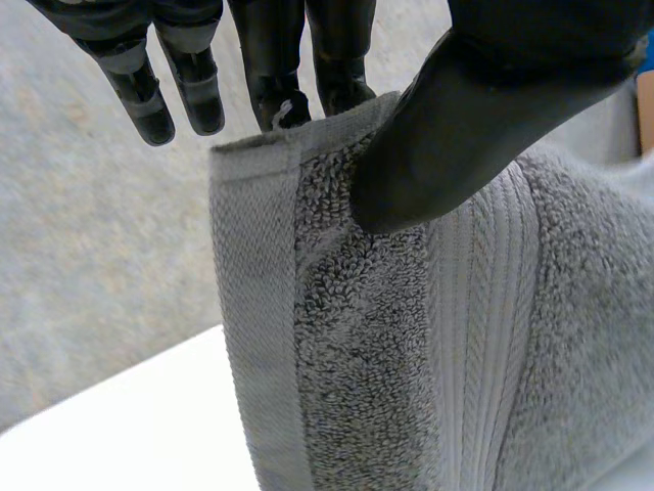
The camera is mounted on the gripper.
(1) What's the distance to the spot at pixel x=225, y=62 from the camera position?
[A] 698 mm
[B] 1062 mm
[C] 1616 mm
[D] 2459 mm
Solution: A
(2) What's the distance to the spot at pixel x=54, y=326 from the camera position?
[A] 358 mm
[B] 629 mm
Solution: B
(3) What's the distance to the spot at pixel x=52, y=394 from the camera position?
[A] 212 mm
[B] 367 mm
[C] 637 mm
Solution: C
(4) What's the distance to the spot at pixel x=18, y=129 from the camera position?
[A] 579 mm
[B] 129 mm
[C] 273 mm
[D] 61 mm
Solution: A
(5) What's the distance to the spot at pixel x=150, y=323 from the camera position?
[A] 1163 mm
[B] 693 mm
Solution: B
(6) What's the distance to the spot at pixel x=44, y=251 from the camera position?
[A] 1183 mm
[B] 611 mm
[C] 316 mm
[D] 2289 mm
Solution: B
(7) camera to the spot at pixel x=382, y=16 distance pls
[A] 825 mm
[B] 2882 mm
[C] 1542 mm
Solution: A
